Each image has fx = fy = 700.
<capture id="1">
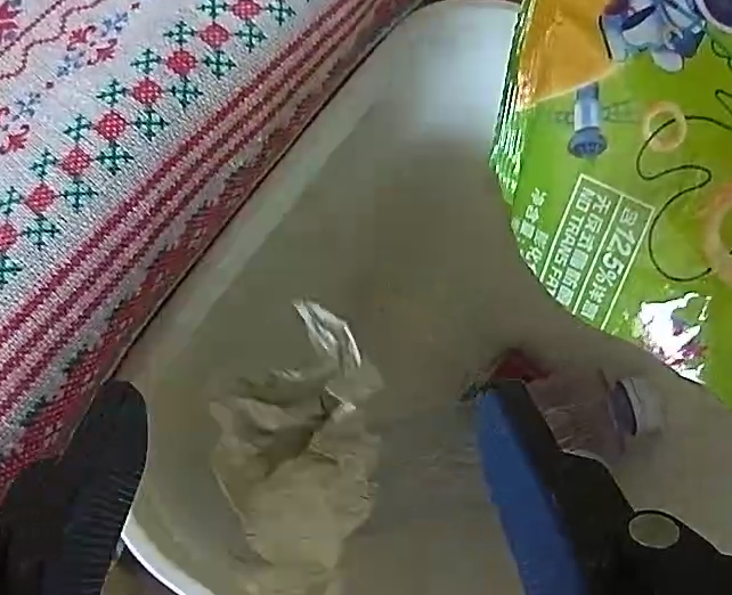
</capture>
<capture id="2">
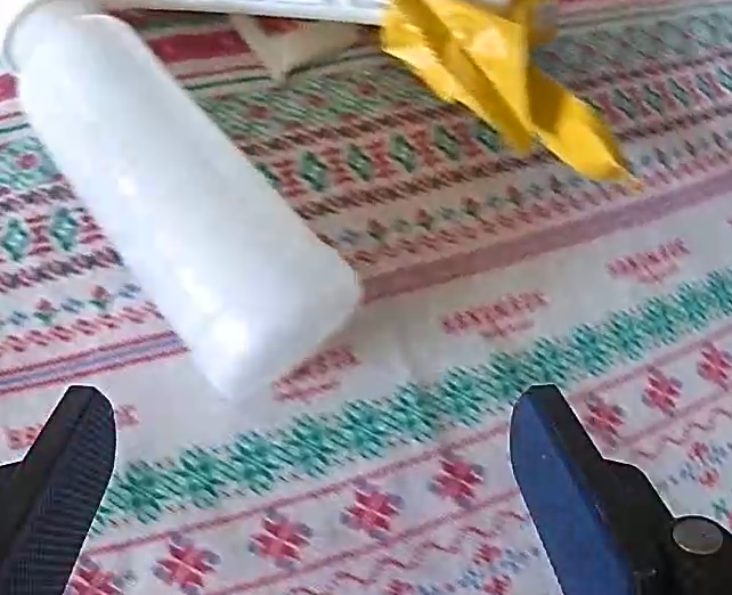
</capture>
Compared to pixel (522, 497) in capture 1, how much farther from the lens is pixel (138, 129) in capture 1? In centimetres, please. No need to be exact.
6
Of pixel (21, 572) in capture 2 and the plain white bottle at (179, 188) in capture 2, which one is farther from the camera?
plain white bottle at (179, 188) in capture 2
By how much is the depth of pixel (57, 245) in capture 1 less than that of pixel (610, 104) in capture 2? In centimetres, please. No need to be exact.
15
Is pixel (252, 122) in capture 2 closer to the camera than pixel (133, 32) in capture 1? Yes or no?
No
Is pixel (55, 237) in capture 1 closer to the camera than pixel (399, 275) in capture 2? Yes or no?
Yes
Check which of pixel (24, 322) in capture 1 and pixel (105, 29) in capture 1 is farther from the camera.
pixel (105, 29) in capture 1
